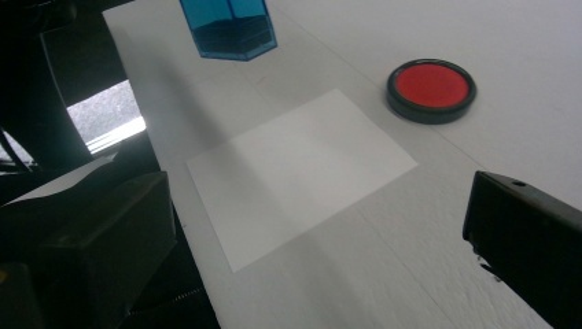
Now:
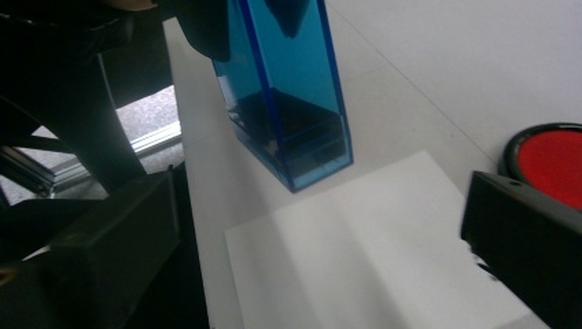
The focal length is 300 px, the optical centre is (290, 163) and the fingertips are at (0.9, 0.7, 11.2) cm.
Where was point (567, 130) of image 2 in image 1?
[425, 64]
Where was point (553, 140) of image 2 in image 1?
[417, 71]
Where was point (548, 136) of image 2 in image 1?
[413, 69]
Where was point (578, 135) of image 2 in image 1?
[432, 65]
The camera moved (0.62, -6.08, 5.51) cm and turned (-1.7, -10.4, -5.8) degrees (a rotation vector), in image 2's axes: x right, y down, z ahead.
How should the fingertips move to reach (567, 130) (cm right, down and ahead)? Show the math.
Same point in image 1: (425, 64)
Lens distortion: small
Corrected for the turn = (425, 64) rotated by (1.7, 10.4, 5.8) degrees = (511, 61)
Disparity in y = 61 - 130 = -69 px
Pixels from centre = 61 - 163 = -102 px
Depth = (focal length * move down - pixels from centre * move ahead) / disparity = (300 * (-6.08) - (-102) * 5.51) / (-69) = (-1824 - (-562.02)) / (-69) = -1261.98 / (-69) = 18.3 cm
Right of the camera: about 17.1 cm
Down from the camera: about -2.0 cm
Offset = (right, down, depth) - fingertips = (17.1, -2.0, 18.3) - (0.9, 0.7, 11.2) = (16.2, -2.7, 7.1) cm
Would closing now pinch that exact spot? no
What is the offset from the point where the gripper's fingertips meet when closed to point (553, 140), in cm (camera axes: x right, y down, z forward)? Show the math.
Same point in image 1: (417, 71)
Lens distortion: small
Corrected for the turn = (417, 71) rotated by (1.7, 10.4, 5.8) degrees = (500, 69)
Disparity in y = 69 - 140 = -71 px
Pixels from centre = 69 - 163 = -94 px
Depth = (focal length * move down - pixels from centre * move ahead) / disparity = (300 * (-6.08) - (-94) * 5.51) / (-71) = (-1824 - (-517.94)) / (-71) = -1306.06 / (-71) = 18.4 cm
Right of the camera: about 16.4 cm
Down from the camera: about -1.5 cm
Offset = (right, down, depth) - fingertips = (16.4, -1.5, 18.4) - (0.9, 0.7, 11.2) = (15.5, -2.2, 7.2) cm
Would closing now pinch that exact spot? no
